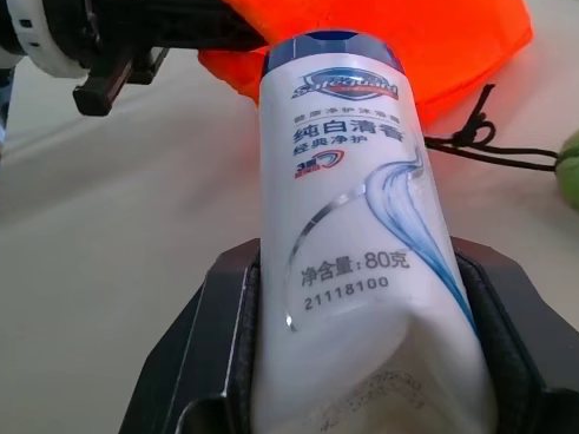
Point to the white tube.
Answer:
[359,276]

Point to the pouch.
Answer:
(406, 15)

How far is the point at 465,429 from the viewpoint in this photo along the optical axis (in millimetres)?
60

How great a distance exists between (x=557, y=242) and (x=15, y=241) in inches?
9.71

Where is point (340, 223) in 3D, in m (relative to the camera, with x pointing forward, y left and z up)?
(0.069, -0.008, -0.001)

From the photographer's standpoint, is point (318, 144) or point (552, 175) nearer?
point (318, 144)

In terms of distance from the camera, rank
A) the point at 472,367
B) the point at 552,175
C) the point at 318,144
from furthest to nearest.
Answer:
the point at 552,175 > the point at 318,144 > the point at 472,367

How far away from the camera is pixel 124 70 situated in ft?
0.675

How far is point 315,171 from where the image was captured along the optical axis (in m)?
0.078

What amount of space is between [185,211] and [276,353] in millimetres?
167

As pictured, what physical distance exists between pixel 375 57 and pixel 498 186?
0.358 feet

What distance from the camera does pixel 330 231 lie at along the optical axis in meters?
0.068

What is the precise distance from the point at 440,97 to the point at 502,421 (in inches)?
7.03

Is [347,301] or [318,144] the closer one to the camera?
[347,301]

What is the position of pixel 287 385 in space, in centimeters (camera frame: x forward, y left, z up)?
(6.0, 0.0, -2.2)

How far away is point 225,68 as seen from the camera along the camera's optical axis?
21.7 centimetres

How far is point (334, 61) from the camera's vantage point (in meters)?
0.101

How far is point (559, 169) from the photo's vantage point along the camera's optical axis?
0.590ft

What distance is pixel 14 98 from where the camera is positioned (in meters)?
0.382
